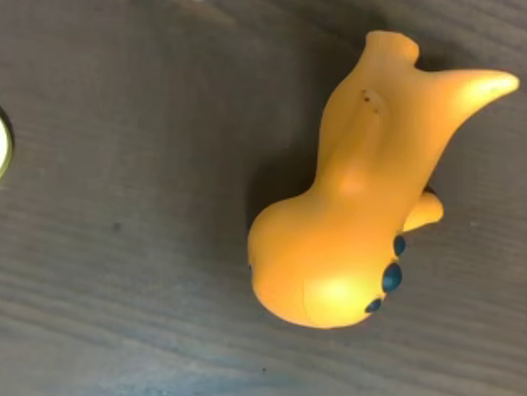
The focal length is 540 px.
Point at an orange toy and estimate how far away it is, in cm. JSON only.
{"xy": [328, 245], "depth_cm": 22.3}
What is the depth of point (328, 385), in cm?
28.1
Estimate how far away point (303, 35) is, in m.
0.295
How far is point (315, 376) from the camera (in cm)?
28.1
